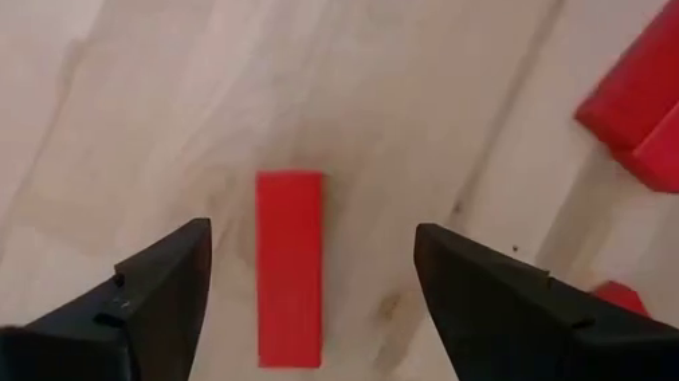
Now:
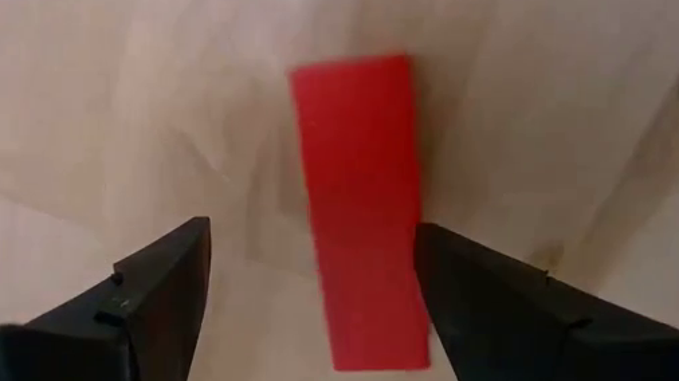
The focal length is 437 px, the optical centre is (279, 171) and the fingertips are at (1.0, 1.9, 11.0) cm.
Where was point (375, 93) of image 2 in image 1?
[302, 192]
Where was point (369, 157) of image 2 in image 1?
[295, 228]
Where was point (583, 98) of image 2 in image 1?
[411, 207]
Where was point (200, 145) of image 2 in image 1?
[193, 210]
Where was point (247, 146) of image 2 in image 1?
[222, 215]
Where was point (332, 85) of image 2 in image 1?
[279, 185]
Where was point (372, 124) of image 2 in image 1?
[299, 210]
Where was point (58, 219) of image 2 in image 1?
[78, 251]
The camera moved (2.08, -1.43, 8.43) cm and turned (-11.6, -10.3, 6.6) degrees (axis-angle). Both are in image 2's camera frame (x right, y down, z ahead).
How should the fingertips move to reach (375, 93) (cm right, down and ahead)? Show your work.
In image 1: (302, 192)
Lens distortion: small
Corrected for the turn = (302, 192) rotated by (11.6, 10.3, -6.6) degrees = (380, 95)
Parallax in x = 380 - 375 = 5 px, too small to triangulate
Depth ~ 11.4 cm
Right of the camera = (x - centre x) * depth / focal length = (375 - 279) * 11.4 / 437 = 2.5 cm
Down from the camera = (y - centre y) * depth / focal length = (93 - 171) * 11.4 / 437 = -2.0 cm
From the fingertips = (right, down, depth) - fingertips = (2.5, -2.0, 11.4) - (1.0, 1.9, 11.0) = (1.5, -3.9, 0.4) cm
Would closing now pinch that exact spot? no
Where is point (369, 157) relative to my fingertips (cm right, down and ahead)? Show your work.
In image 1: (295, 228)
Lens distortion: small
Corrected for the turn = (295, 228) rotated by (11.6, 10.3, -6.6) degrees = (376, 133)
Parallax in y = 133 - 157 = -24 px
Pixels from centre = 133 - 171 = -38 px
Depth = (focal length * move down - pixels from centre * move ahead) / parallax = (437 * (-1.43) - (-38) * 8.43) / (-24) = (-624.91 - (-320.34)) / (-24) = -304.57 / (-24) = 12.7 cm
Right of the camera = (x - centre x) * depth / focal length = (369 - 279) * 12.7 / 437 = 2.6 cm
Down from the camera = (y - centre y) * depth / focal length = (157 - 171) * 12.7 / 437 = -0.4 cm
From the fingertips = (right, down, depth) - fingertips = (2.6, -0.4, 12.7) - (1.0, 1.9, 11.0) = (1.6, -2.3, 1.7) cm
Would closing now pinch that exact spot? no
